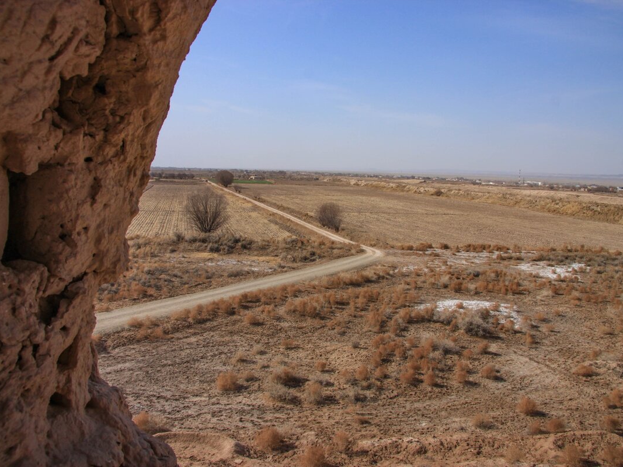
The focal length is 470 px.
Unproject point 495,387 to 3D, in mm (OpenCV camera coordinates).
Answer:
(5120, 4297, 12966)

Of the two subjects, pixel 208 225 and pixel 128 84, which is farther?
pixel 208 225

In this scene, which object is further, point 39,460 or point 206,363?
point 206,363

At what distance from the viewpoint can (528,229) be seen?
56.8 metres

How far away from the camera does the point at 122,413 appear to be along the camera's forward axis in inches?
243

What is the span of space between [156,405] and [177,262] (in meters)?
19.1

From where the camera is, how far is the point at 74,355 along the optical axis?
17.1 ft

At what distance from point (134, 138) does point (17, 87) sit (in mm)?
1974

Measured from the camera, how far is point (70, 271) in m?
4.94

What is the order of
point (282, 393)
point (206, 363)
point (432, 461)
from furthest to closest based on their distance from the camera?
point (206, 363), point (282, 393), point (432, 461)

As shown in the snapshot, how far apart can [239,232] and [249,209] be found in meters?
21.9

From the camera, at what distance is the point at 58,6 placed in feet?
12.3

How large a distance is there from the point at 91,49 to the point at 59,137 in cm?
87

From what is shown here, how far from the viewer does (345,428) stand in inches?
405

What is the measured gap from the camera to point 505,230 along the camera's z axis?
55.2 metres

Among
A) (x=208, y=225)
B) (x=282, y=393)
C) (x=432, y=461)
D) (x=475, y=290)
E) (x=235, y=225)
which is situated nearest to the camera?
(x=432, y=461)

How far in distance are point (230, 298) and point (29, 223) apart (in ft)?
55.6

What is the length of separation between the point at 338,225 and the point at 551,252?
2115cm

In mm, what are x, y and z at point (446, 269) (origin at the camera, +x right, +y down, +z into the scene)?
(8444, 2276, 29072)

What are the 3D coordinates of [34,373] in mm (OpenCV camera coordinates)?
(-2531, 1286, 4334)

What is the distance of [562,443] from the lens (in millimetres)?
9040

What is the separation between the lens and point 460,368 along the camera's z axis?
14.0 meters

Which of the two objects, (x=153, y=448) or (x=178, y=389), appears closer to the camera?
(x=153, y=448)
